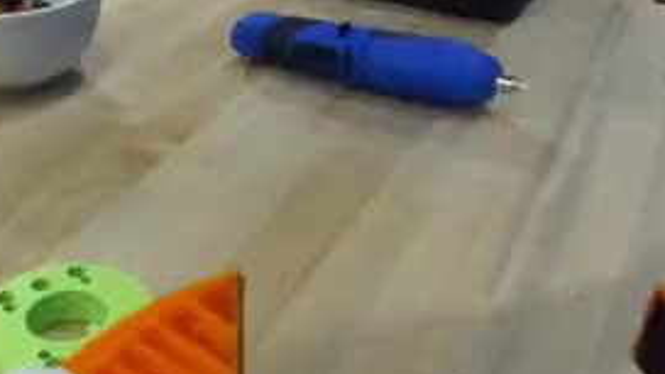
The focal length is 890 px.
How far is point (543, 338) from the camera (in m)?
0.439
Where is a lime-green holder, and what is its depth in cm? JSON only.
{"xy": [55, 319], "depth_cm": 43.7}
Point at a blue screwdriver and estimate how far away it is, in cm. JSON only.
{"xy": [372, 57], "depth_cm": 64.0}
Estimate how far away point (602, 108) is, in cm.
64.8
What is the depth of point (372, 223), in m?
0.522
